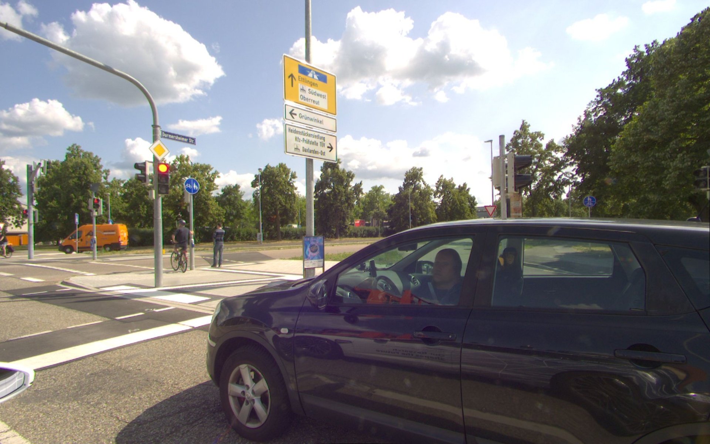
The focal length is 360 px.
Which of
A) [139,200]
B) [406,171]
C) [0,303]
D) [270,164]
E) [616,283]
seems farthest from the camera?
[406,171]

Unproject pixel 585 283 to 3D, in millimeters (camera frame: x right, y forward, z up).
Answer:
(1836, 2892, -416)

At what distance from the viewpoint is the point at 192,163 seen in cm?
4132

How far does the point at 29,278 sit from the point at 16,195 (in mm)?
42029

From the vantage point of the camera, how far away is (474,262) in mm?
1970

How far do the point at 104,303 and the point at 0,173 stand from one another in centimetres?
4849

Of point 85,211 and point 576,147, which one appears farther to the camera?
point 85,211

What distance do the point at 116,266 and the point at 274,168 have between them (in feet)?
102

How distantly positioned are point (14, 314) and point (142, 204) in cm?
4829

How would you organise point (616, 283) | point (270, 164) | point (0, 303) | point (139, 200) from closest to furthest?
point (616, 283), point (0, 303), point (270, 164), point (139, 200)

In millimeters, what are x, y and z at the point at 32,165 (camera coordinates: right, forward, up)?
(-21838, 24572, 4122)

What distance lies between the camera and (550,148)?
112 feet

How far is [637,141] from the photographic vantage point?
59.1 ft

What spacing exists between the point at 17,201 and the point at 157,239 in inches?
649

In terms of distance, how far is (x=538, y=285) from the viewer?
9.95ft

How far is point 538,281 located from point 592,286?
38 cm

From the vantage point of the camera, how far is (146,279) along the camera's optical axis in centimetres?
1113

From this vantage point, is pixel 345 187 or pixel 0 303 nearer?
pixel 0 303

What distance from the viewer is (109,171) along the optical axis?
52.2m

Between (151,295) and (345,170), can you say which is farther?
(345,170)

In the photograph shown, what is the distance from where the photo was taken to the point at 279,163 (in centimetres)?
4789

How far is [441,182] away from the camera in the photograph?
74148 millimetres

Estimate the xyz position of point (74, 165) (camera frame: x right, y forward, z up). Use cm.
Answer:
(-3647, 4718, 785)
